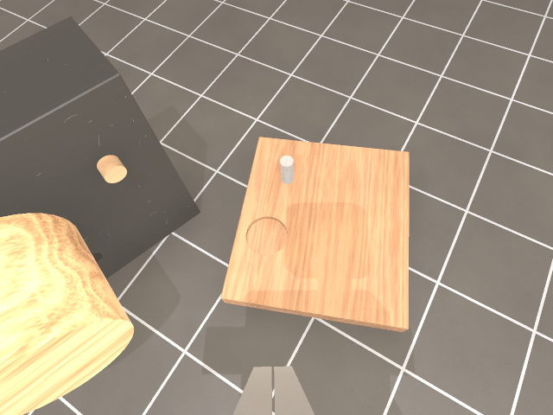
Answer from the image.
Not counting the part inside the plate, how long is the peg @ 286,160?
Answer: 0.8 in.
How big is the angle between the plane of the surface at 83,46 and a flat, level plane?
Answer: 0 deg.
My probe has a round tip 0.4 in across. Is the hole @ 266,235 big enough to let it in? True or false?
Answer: True.
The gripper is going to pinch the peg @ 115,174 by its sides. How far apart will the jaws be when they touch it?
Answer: 0.4 in.
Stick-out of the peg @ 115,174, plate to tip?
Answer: 0.3 in.
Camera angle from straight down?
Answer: 27 deg.
